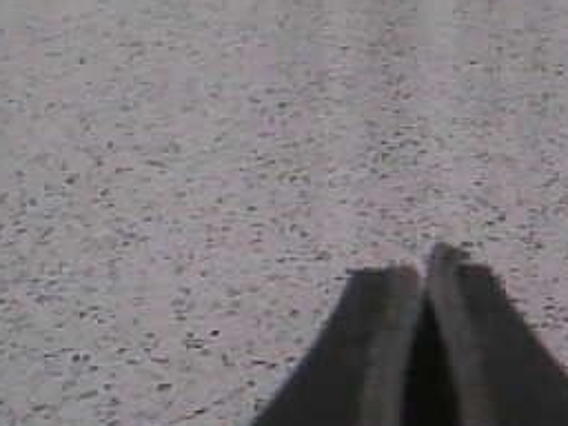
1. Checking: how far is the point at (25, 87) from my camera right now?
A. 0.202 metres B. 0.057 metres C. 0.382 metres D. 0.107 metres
C
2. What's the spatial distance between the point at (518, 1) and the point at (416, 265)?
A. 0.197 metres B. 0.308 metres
A
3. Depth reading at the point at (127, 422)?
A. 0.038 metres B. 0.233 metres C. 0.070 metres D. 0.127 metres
B
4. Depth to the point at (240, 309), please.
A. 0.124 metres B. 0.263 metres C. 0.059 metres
B
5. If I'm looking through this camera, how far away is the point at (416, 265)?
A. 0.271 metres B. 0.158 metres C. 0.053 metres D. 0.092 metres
A
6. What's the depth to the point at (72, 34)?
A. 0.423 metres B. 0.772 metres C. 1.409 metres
A
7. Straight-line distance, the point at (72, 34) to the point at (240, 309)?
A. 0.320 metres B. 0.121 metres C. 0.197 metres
C
